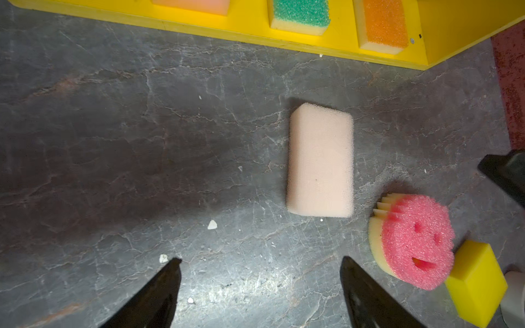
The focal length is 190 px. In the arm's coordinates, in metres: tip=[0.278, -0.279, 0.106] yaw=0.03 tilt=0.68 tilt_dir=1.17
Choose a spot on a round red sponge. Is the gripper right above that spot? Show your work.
Round red sponge: at (416, 231)
Going straight down, the gripper lands at: (227, 231)
Gap right in the image ≈ 0.222 m
Gap up in the image ≈ -0.009 m
Image right, in the arm's axes = (cos(yaw), sin(yaw)) = (cos(0.03), sin(0.03)) = (1.000, 0.030)
Image up, in the arm's axes = (-sin(yaw), cos(yaw)) = (-0.030, 1.000)
Move = gap right × image right + gap up × image up = 0.222 × (1.000, 0.030) + (-0.009) × (-0.030, 1.000) = (0.222, -0.002) m
Target = tip + move = (0.278, -0.279) + (0.222, -0.002) = (0.500, -0.281) m
Distance to move = √(0.222² + (-0.002)²) = 0.222 m
Lined up (within 0.02 m)? 0.222 ≥ 0.02, so no
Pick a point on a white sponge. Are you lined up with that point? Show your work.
White sponge: at (320, 195)
Going straight down, the gripper lands at: (227, 231)
Gap right in the image ≈ 0.091 m
Gap up in the image ≈ 0.033 m
Image right, in the arm's axes = (cos(yaw), sin(yaw)) = (cos(0.03), sin(0.03)) = (1.000, 0.030)
Image up, in the arm's axes = (-sin(yaw), cos(yaw)) = (-0.030, 1.000)
Move = gap right × image right + gap up × image up = 0.091 × (1.000, 0.030) + 0.033 × (-0.030, 1.000) = (0.090, 0.036) m
Target = tip + move = (0.278, -0.279) + (0.090, 0.036) = (0.368, -0.243) m
Distance to move = √(0.090² + 0.036²) = 0.097 m
Lined up (within 0.02 m)? 0.097 ≥ 0.02, so no
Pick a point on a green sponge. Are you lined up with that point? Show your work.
Green sponge: at (301, 16)
Going straight down, the gripper lands at: (227, 231)
Gap right in the image ≈ 0.072 m
Gap up in the image ≈ 0.217 m
Image right, in the arm's axes = (cos(yaw), sin(yaw)) = (cos(0.03), sin(0.03)) = (1.000, 0.030)
Image up, in the arm's axes = (-sin(yaw), cos(yaw)) = (-0.030, 1.000)
Move = gap right × image right + gap up × image up = 0.072 × (1.000, 0.030) + 0.217 × (-0.030, 1.000) = (0.065, 0.219) m
Target = tip + move = (0.278, -0.279) + (0.065, 0.219) = (0.343, -0.060) m
Distance to move = √(0.065² + 0.219²) = 0.228 m
Lined up (within 0.02 m)? 0.228 ≥ 0.02, so no
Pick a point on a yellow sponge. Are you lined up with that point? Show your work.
Yellow sponge: at (474, 283)
Going straight down, the gripper lands at: (227, 231)
Gap right in the image ≈ 0.335 m
Gap up in the image ≈ -0.081 m
Image right, in the arm's axes = (cos(yaw), sin(yaw)) = (cos(0.03), sin(0.03)) = (1.000, 0.030)
Image up, in the arm's axes = (-sin(yaw), cos(yaw)) = (-0.030, 1.000)
Move = gap right × image right + gap up × image up = 0.335 × (1.000, 0.030) + (-0.081) × (-0.030, 1.000) = (0.337, -0.071) m
Target = tip + move = (0.278, -0.279) + (0.337, -0.071) = (0.615, -0.350) m
Distance to move = √(0.337² + (-0.071)²) = 0.344 m
Lined up (within 0.02 m)? 0.344 ≥ 0.02, so no
